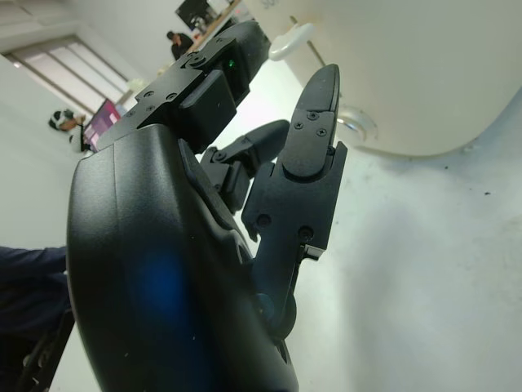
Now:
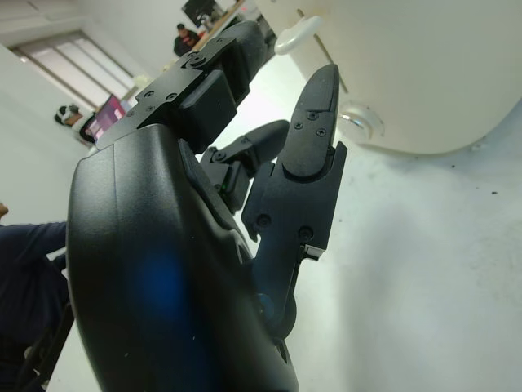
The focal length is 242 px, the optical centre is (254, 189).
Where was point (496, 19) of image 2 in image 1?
[485, 24]
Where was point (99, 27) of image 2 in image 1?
[93, 31]
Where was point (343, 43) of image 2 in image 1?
[336, 49]
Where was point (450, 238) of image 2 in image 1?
[445, 239]
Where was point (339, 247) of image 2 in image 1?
[336, 249]
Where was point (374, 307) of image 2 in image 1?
[372, 308]
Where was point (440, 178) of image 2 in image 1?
[434, 179]
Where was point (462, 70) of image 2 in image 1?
[453, 74]
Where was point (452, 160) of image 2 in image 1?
[445, 162]
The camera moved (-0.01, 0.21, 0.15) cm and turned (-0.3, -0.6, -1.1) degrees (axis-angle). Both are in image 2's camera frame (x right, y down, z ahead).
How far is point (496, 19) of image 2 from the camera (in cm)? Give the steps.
Same point in image 1: (485, 24)
Lens distortion: too large to triangulate
Estimated depth ≈ 10.5 cm
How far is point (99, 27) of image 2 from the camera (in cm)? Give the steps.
Same point in image 1: (93, 31)
Lens distortion: small
Corrected for the turn = (93, 31) rotated by (0.3, 0.6, 1.1) degrees = (99, 27)
Parallax in x = 99 - 99 = 0 px, too small to triangulate
Estimated depth ≈ 322.0 cm
